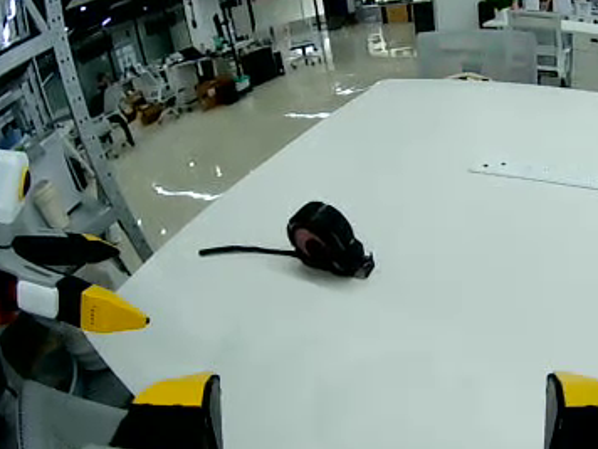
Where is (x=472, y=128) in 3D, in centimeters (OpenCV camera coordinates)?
(37.1, -21.1, 68.5)

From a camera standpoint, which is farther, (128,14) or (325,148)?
(128,14)

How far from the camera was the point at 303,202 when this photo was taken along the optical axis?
611 mm

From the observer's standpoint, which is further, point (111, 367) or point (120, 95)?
point (120, 95)

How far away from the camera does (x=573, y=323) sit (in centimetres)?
27.5

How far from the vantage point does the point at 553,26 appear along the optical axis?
6.595ft

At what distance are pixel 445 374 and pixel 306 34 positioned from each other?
246.00 inches

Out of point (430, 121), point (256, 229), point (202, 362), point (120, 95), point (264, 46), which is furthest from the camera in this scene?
point (264, 46)

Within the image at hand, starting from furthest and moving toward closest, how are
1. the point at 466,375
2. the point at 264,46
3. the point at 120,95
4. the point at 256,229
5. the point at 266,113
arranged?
1. the point at 264,46
2. the point at 120,95
3. the point at 266,113
4. the point at 256,229
5. the point at 466,375

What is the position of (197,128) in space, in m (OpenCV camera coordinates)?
(-1.307, -1.148, 4.203)

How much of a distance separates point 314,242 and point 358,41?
5.858 meters

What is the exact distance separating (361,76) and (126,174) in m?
3.161

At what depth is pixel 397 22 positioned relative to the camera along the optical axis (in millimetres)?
5277

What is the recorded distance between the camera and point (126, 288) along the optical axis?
0.557m

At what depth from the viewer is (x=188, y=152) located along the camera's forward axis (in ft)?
11.671

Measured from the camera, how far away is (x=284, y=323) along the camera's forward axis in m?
0.407

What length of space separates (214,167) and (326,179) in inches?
99.59

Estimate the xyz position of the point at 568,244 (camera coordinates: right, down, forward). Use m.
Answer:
(0.338, 0.030, 0.357)

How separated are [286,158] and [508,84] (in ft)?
2.349

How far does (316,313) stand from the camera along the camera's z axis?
1.332 ft

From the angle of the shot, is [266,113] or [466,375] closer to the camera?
[466,375]

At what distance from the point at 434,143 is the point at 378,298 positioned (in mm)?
413

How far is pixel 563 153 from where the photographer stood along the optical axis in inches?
20.45
